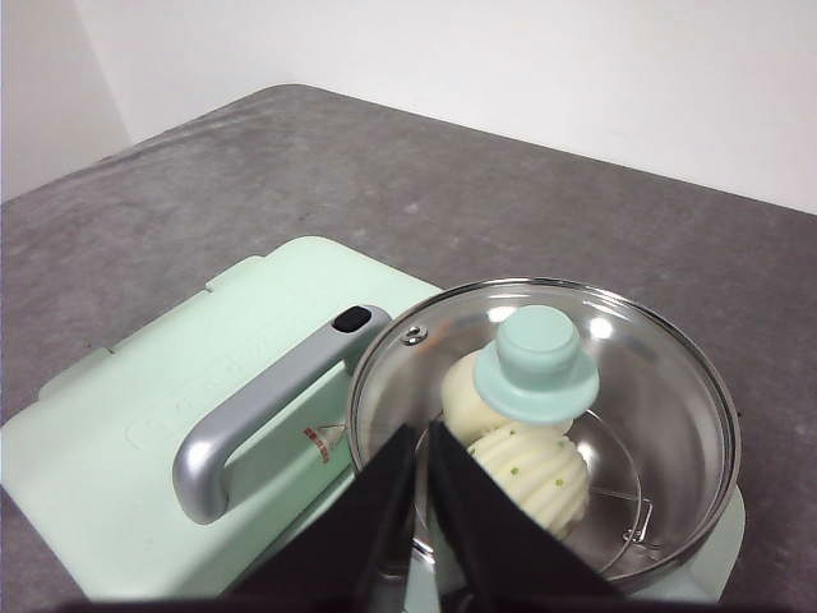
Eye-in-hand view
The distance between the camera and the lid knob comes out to 21.5 cm.
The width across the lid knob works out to 4.3 cm.
